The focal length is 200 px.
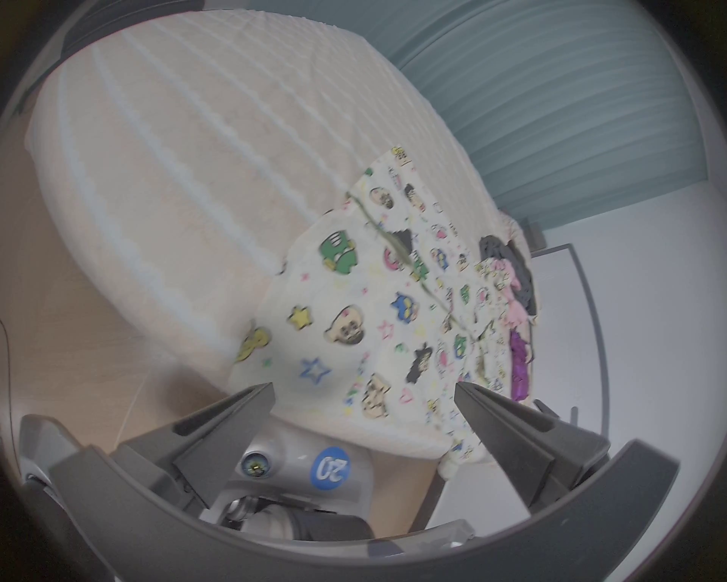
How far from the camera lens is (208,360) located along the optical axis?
0.130 meters

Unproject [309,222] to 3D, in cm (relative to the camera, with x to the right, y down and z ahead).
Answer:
(-5.7, -7.3, 20.0)

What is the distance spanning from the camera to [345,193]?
0.242m

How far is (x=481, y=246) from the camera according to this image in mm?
578

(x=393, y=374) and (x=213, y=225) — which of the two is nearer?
(x=213, y=225)

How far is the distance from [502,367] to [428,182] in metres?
0.552

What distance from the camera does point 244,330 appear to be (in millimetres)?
142

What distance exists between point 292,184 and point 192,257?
0.425ft

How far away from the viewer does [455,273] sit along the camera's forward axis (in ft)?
1.300

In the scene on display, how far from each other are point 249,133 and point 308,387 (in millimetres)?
281

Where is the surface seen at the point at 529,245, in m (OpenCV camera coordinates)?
(1.354, -0.366, 1.277)

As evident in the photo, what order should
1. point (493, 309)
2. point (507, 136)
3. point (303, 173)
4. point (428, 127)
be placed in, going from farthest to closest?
point (507, 136) > point (428, 127) > point (493, 309) > point (303, 173)

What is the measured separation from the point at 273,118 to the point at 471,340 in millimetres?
518

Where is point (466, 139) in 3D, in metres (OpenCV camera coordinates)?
(0.748, -1.088, 1.094)

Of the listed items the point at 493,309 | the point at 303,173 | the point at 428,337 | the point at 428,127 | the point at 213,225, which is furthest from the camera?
the point at 428,127

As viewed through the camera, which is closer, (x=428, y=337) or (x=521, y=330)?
(x=428, y=337)

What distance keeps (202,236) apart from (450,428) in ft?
1.377

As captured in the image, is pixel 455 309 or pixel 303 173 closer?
pixel 303 173

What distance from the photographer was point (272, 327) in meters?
0.155

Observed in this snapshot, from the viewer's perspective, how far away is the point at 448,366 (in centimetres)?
31.0

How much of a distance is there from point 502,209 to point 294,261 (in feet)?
6.406

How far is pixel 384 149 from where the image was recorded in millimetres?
340

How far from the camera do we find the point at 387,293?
0.803ft
